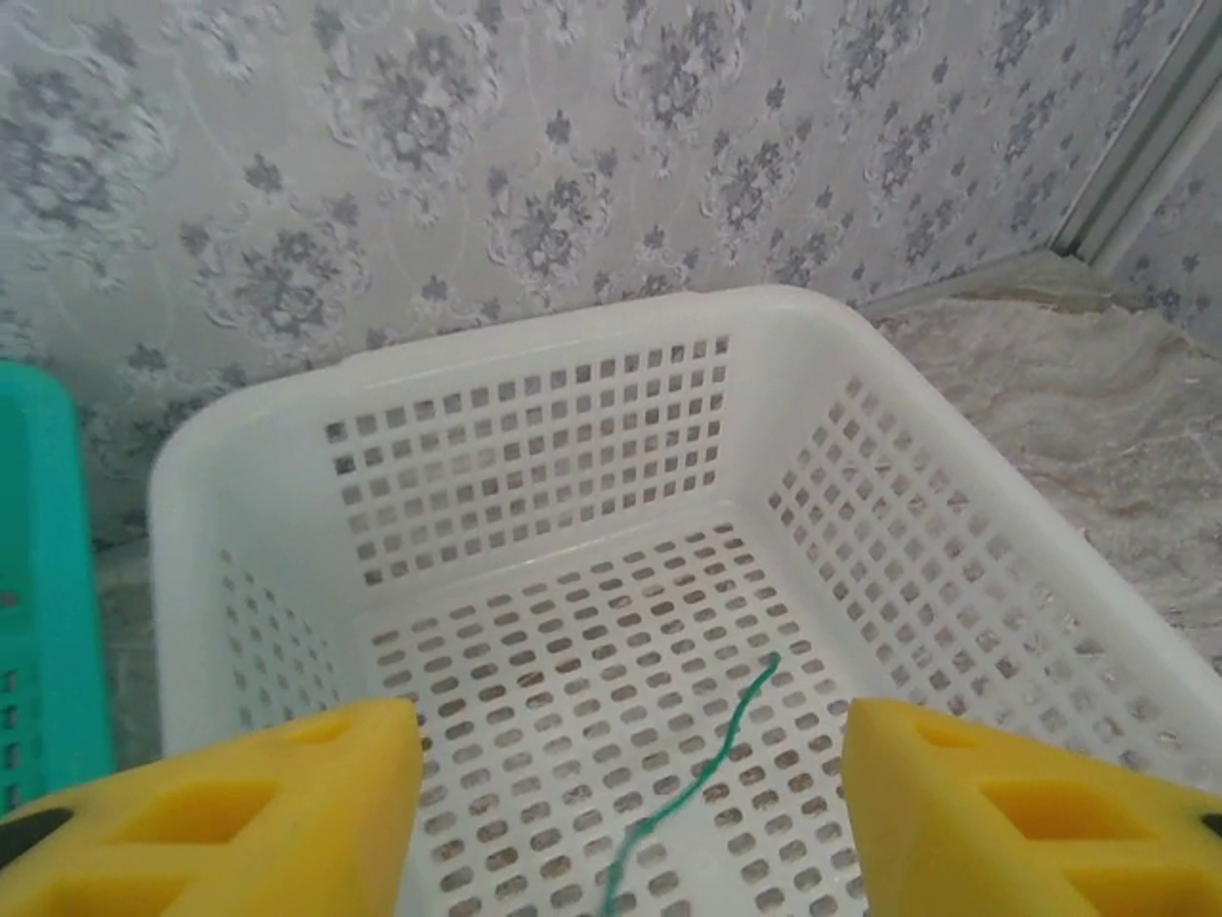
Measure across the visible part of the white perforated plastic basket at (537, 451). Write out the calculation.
True size ≈ 27.7 cm
Edge pixels: (157, 640), (1123, 582)
Size in the image = √((1123 - 157)² + (640 - 582)²) = 968 px
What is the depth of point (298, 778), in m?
0.070
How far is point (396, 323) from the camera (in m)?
0.333
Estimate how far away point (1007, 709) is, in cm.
25.8
